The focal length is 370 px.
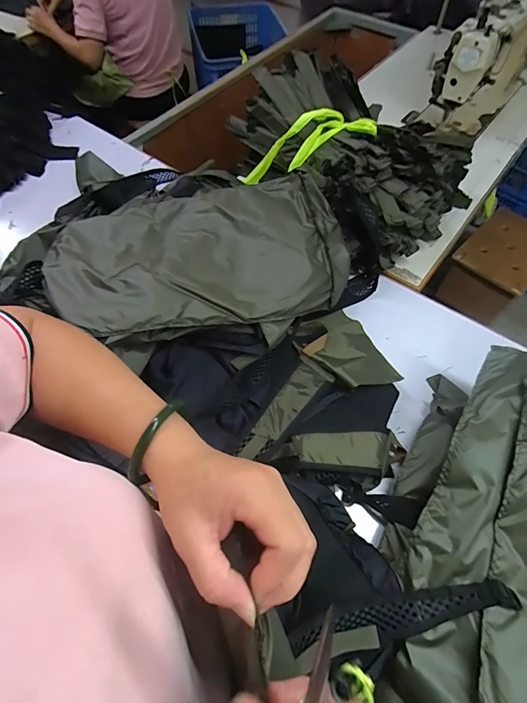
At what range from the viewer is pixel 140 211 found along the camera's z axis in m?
0.662

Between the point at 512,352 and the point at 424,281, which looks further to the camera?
the point at 424,281

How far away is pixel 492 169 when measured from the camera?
95.1cm

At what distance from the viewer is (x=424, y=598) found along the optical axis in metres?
0.422

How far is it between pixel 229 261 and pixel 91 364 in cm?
35.3

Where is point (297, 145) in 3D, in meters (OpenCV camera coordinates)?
(0.074, -0.449, 0.806)

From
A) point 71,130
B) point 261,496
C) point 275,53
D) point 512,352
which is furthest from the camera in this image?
point 275,53

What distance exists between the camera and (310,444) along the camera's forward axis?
54.7 centimetres

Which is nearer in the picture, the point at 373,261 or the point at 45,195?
the point at 373,261

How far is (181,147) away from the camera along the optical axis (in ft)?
4.089

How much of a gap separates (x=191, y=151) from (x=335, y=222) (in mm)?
850

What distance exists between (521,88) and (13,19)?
5.364ft

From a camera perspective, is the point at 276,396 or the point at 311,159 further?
the point at 311,159

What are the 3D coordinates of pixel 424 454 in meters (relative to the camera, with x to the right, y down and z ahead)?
(0.243, 0.155, 0.553)

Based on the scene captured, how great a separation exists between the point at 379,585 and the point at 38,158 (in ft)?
3.652

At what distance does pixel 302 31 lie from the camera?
1.481 metres

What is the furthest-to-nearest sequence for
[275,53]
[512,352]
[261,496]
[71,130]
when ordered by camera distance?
1. [275,53]
2. [71,130]
3. [512,352]
4. [261,496]

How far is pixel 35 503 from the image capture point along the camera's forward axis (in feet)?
0.657

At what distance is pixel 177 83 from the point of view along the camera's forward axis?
153.9 cm

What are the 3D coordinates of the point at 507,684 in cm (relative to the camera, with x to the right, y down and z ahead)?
(24.6, 33.5, 36.8)

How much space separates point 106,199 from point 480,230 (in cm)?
119.8

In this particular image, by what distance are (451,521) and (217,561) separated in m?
0.363

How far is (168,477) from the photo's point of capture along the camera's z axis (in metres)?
0.237
